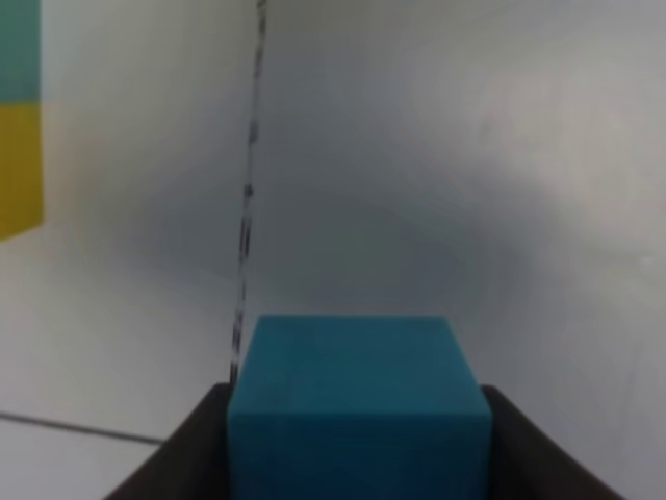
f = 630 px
the surface at (578, 249) camera distance = 208 mm
Euclidean distance the surface at (413, 16) to the surface at (665, 260) = 111 mm
the surface at (574, 264) observed depth = 210 mm
the surface at (665, 260) observed depth = 204 mm
